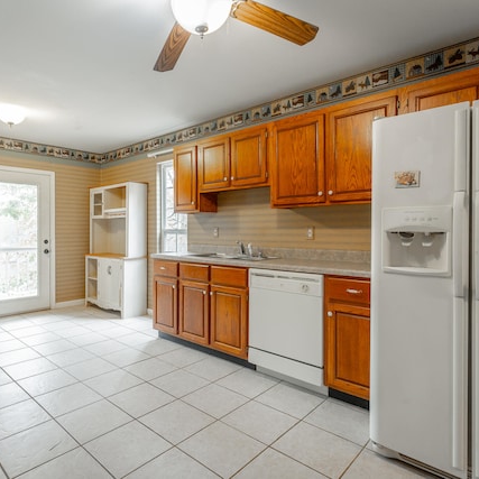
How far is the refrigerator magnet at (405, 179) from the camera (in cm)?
188.9
